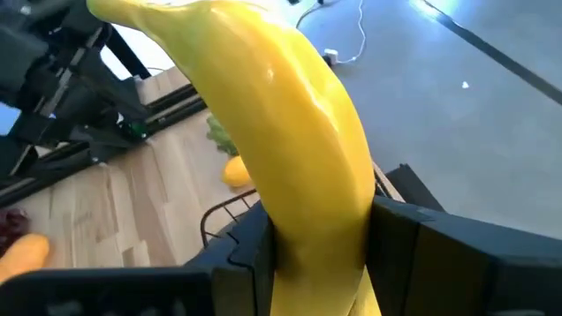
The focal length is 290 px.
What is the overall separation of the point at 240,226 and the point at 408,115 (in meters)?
1.605

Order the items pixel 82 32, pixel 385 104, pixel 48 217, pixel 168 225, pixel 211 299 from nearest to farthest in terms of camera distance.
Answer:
pixel 211 299 → pixel 82 32 → pixel 168 225 → pixel 48 217 → pixel 385 104

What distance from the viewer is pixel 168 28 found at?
8.3 centimetres

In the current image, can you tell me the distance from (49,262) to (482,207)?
1.451 meters

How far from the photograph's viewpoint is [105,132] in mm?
552

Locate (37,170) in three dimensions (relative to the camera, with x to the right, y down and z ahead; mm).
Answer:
(-473, 25, 562)

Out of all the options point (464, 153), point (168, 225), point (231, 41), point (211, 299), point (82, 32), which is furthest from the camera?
point (464, 153)

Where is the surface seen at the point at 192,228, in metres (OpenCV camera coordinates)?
(-0.150, 0.119, 0.486)

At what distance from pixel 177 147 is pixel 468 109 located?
4.914 feet

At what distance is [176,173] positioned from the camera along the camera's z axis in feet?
1.802

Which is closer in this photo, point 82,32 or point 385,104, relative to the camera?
point 82,32

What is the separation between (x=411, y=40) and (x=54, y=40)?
1.935 meters

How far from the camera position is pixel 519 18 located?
1.706m

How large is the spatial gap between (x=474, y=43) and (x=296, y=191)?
82.02 inches

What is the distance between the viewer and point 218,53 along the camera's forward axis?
7.7 centimetres

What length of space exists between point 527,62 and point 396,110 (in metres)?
0.787

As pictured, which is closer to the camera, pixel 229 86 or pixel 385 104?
pixel 229 86

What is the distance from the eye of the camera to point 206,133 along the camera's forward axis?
0.583 meters

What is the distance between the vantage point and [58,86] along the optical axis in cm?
28.5

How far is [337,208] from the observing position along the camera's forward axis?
0.084 metres

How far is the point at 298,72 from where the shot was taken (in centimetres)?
7.8

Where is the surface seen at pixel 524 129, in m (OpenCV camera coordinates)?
(1.181, -0.140, 1.347)
